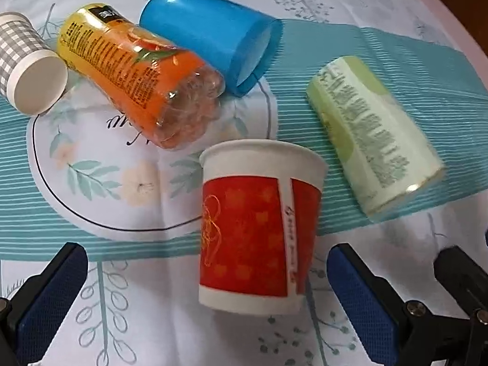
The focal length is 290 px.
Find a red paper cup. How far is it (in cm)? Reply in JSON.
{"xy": [256, 225], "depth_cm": 11.8}
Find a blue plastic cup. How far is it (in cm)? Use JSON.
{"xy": [214, 35], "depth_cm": 18.1}
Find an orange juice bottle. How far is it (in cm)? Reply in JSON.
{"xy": [135, 77], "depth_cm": 15.7}
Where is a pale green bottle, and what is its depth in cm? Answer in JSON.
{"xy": [372, 128], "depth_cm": 14.9}
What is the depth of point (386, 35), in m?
0.28
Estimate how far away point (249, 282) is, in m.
0.11
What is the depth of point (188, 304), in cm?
15.4
